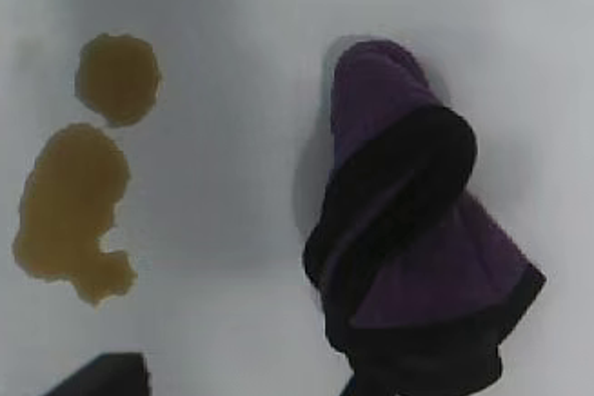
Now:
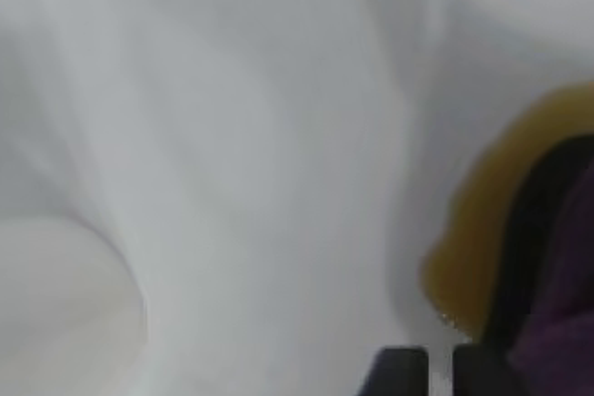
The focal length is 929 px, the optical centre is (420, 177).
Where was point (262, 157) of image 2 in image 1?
out of view
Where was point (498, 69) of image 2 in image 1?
[25, 132]
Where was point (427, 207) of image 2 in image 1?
[8, 215]
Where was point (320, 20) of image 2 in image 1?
out of view
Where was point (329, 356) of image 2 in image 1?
out of view
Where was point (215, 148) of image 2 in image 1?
out of view
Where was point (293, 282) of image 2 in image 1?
out of view
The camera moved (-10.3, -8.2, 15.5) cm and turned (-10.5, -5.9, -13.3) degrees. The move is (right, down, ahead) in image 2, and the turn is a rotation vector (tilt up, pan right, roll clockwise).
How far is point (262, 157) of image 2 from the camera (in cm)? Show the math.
Match in image 1: out of view, so can't triangulate
Depth by eye ≈ 19.0 cm
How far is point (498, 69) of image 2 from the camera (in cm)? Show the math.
Match in image 1: (25, 132)
Lens distortion: small
Corrected for the turn = (25, 132) rotated by (10.5, 5.9, 13.3) degrees = (162, -116)
Shift in x = 162 - 498 = -336 px
Pixels from centre = 162 - 420 = -258 px
Depth = (focal length × move right - pixels from centre × move ahead) / shift = (929 × (-10.3) - (-258) × 15.5) / (-336) = (-9568.7 - (-3999)) / (-336) = -5569.7 / (-336) = 16.6 cm
